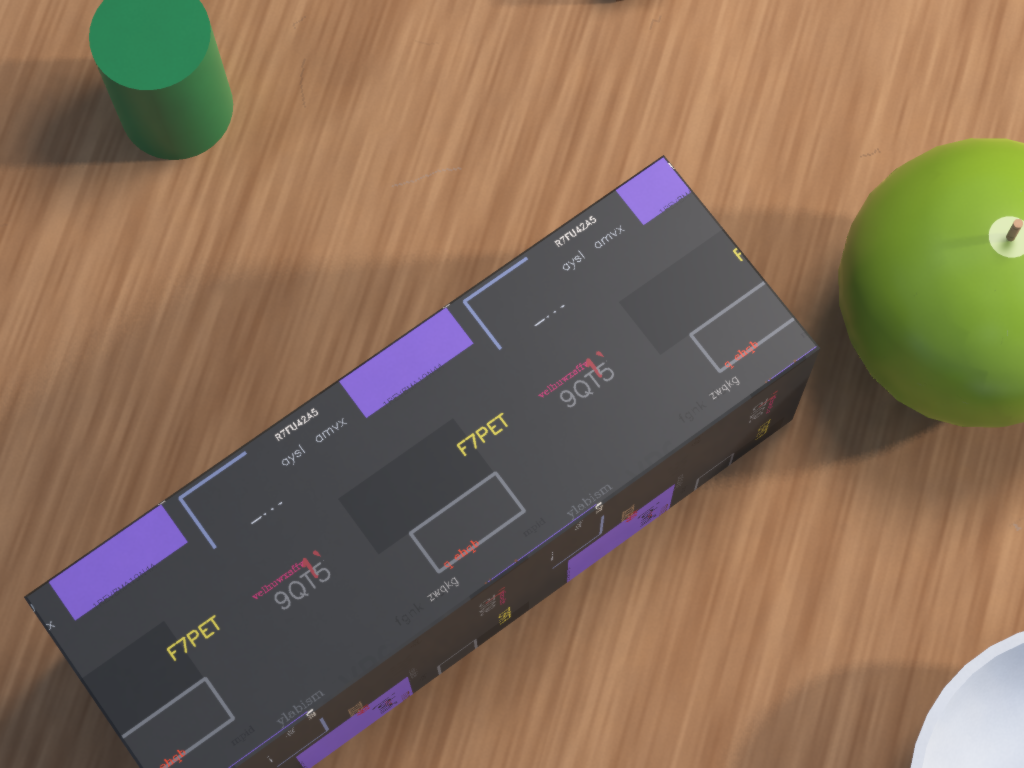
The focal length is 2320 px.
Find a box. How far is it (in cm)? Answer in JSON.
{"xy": [434, 490], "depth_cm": 60.3}
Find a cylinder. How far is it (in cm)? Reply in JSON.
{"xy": [163, 74], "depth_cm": 65.8}
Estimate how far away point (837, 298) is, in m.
0.69
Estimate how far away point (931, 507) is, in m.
0.67
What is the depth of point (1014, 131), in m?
0.71
